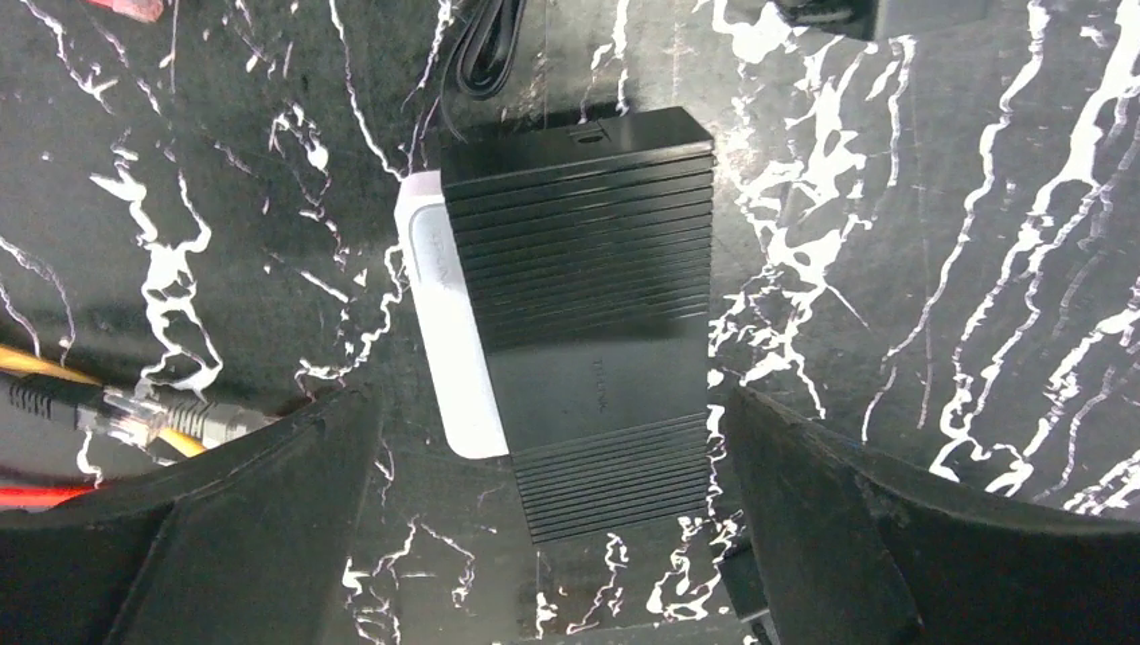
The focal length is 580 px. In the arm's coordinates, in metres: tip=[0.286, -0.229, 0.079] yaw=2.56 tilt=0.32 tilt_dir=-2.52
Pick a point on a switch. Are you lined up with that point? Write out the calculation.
Switch: pixel (592, 323)
Where the gripper would land: (543, 356)
Offset right in the image ≈ 0.014 m
Offset up in the image ≈ 0.010 m
Image right, in the arm's axes = (cos(yaw), sin(yaw)) = (cos(2.56), sin(2.56)) = (-0.836, 0.549)
Image up, in the arm's axes = (-sin(yaw), cos(yaw)) = (-0.549, -0.836)
Move = offset right * image right + offset up * image up = 0.014 * (-0.836, 0.549) + 0.010 * (-0.549, -0.836) = (-0.017, -0.001) m
New position = tip + move = (0.286, -0.229) + (-0.017, -0.001) = (0.269, -0.230) m
Distance to move = sqrt((-0.017)^2 + (-0.001)^2) = 0.017 m
Lined up (within 0.02 m)? 0.017 < 0.02, so yes
